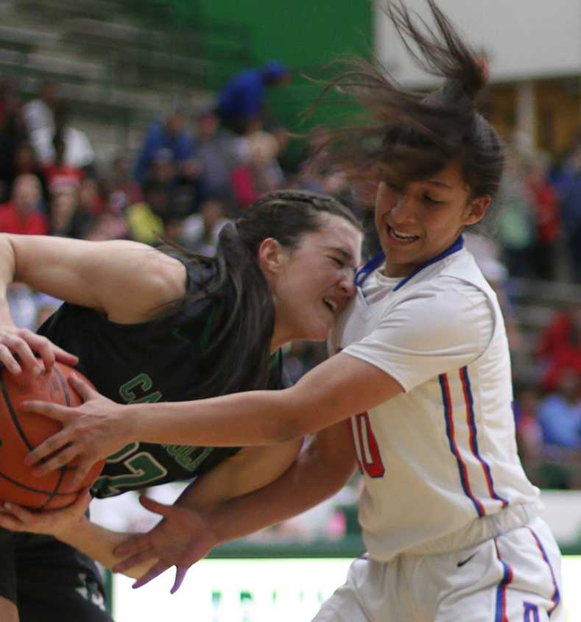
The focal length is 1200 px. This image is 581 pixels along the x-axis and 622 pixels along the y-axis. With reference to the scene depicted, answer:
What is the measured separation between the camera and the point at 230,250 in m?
3.36

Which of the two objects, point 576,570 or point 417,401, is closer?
point 417,401

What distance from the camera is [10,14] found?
1292 centimetres

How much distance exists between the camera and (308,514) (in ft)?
24.0

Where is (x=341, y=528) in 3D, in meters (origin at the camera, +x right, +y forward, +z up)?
(0.30, 7.11, -1.29)

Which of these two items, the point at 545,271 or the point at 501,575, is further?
the point at 545,271

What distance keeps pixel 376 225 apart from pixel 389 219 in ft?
0.37

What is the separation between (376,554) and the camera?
311 centimetres

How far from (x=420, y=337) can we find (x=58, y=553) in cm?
135

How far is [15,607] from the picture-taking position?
3.08m

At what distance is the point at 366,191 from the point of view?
10.7 feet

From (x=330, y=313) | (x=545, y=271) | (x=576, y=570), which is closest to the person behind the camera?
(x=330, y=313)

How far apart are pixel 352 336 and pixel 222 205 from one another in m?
7.23

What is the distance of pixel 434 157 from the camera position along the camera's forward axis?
285cm

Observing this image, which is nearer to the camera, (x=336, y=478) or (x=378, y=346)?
(x=378, y=346)

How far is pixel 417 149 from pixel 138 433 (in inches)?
37.2

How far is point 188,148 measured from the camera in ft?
35.5

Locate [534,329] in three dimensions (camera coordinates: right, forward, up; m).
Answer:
(2.64, 12.91, -0.20)

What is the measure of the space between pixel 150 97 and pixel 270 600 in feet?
31.1

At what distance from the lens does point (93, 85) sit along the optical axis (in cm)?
1306

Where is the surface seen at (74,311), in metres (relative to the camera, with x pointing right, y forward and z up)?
(-0.59, 3.26, 0.00)

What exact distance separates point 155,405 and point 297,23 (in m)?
14.5

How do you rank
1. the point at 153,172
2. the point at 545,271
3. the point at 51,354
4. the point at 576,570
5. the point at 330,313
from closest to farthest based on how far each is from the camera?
the point at 51,354, the point at 330,313, the point at 576,570, the point at 153,172, the point at 545,271
